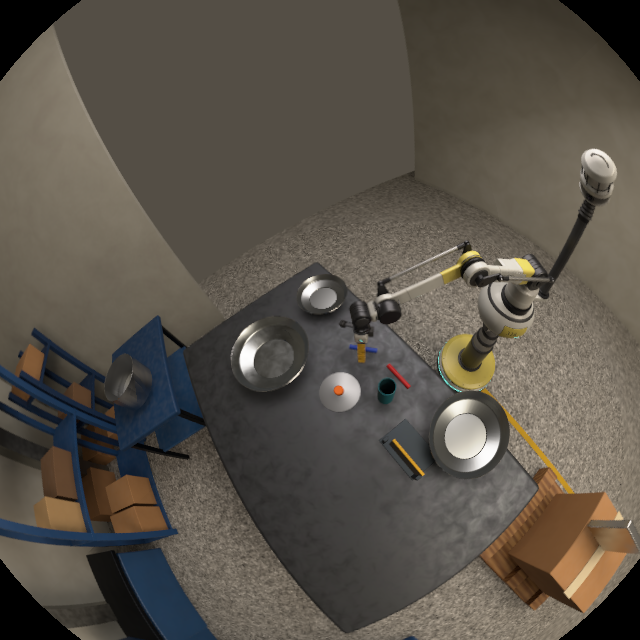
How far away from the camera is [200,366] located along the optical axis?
4.037ft

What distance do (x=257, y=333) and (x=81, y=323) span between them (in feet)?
6.268

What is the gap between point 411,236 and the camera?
2.728m

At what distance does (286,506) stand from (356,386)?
1.973ft

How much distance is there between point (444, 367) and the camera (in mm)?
1527

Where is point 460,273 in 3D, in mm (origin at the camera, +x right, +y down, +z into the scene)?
(481, -159, 717)

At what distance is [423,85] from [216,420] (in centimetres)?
447.0

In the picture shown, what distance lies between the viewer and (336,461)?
0.844m

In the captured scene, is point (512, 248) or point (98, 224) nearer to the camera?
point (98, 224)

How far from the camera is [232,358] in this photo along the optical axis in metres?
1.128

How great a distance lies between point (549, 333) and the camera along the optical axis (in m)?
1.639

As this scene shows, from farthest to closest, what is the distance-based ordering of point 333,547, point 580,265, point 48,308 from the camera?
1. point 580,265
2. point 48,308
3. point 333,547

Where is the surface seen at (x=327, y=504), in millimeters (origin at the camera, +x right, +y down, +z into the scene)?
(29, 720, 747)

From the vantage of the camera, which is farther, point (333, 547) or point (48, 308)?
point (48, 308)

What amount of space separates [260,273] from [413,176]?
334.9cm

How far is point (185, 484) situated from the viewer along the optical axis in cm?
157.6

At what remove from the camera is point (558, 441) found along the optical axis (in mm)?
1110

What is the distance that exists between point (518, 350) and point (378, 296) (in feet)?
6.001

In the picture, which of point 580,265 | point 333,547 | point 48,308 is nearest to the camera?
point 333,547

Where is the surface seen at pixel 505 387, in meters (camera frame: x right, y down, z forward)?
(1.547, 0.563, 1.535)

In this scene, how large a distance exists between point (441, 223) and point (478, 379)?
2269 mm

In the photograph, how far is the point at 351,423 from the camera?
923 mm

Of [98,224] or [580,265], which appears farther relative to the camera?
[580,265]
